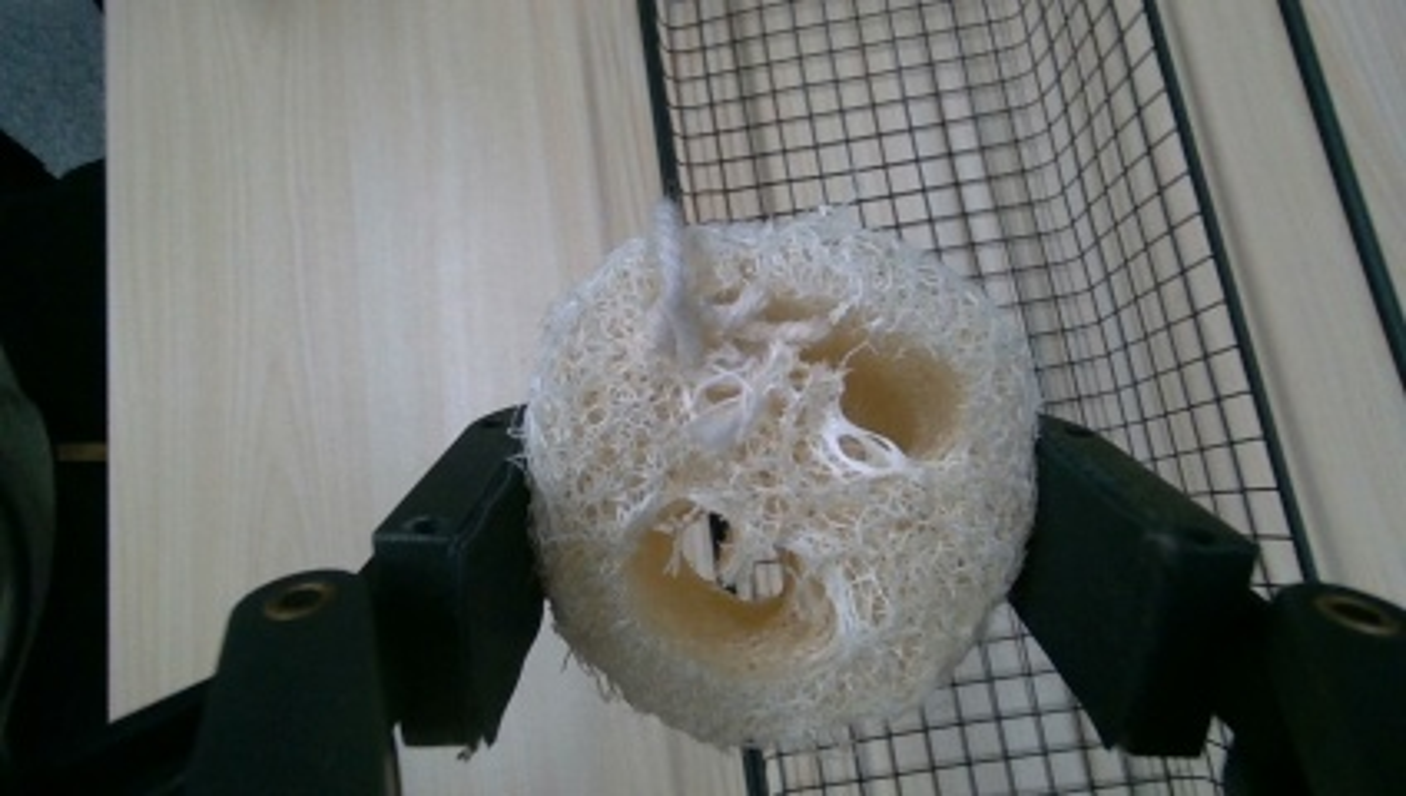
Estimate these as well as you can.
### With the gripper at the image centre, which of its sides is less likely to bump the basket near (973, 117), right or left?
left

### Would the basket near (973, 117) be cut away before the middle if you cropped the photo bit by bit from its left side?
no

